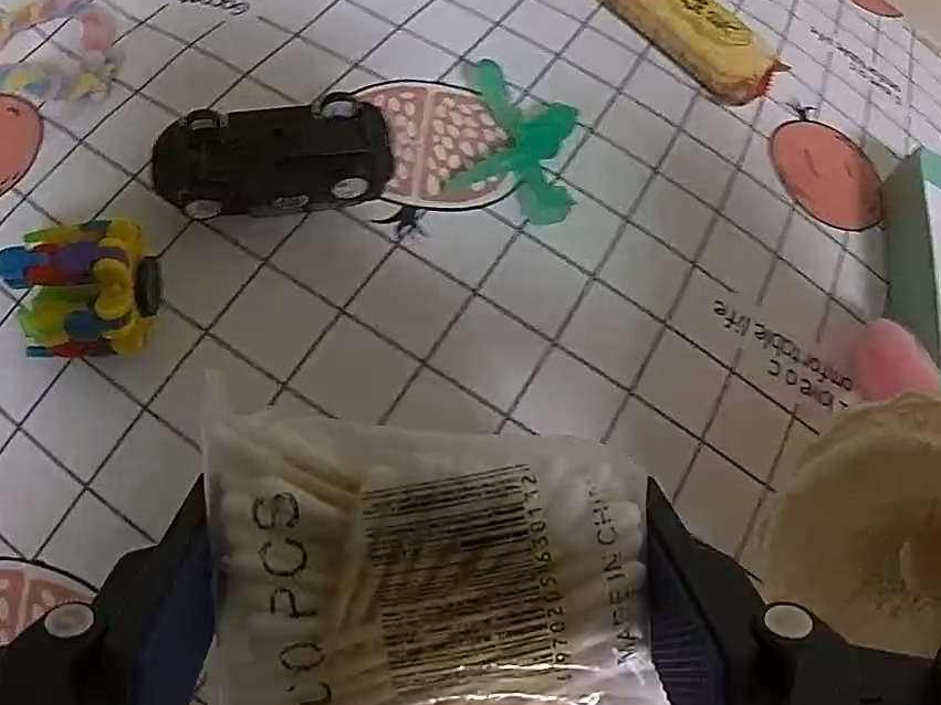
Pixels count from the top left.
the on-screen vertical direction for getting the multicoloured block toy at pixel 90,279 to the black toy car at pixel 261,159 is up
The multicoloured block toy at pixel 90,279, as compared with the black toy car at pixel 261,159, is found further to the left in the image.
